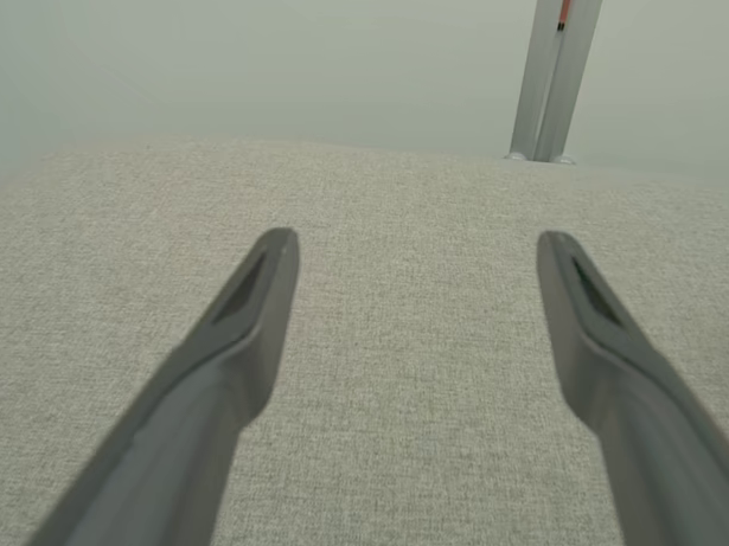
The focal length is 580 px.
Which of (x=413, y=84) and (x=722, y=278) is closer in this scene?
(x=722, y=278)

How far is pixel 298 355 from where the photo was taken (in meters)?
0.268

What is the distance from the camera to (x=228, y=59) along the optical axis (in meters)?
0.724

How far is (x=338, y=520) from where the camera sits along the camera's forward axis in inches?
8.31

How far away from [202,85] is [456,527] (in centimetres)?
67.5

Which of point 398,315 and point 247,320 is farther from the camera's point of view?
point 398,315

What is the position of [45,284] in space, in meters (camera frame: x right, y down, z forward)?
(-0.164, 0.006, 0.307)

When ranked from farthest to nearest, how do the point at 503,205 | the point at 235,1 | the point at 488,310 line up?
1. the point at 235,1
2. the point at 503,205
3. the point at 488,310

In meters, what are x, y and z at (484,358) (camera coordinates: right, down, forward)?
(0.055, 0.039, 0.269)

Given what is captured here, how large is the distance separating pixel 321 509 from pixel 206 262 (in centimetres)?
15.7

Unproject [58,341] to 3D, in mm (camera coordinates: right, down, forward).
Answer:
(-139, 31, 274)

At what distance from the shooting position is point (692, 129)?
74.3 centimetres

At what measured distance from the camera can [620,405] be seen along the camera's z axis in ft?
0.242

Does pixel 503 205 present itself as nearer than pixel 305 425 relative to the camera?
No

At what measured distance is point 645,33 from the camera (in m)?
0.675

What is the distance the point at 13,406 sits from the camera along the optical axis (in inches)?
9.69

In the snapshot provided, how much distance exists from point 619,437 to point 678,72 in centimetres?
78.0

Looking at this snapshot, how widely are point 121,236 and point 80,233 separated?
2.6 centimetres

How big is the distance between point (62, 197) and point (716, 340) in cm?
39.6

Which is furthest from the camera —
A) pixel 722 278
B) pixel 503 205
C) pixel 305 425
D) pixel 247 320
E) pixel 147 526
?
pixel 503 205

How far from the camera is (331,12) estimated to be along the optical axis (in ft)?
2.240

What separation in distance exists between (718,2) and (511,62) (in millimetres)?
258

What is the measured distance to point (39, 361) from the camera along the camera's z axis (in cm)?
26.5
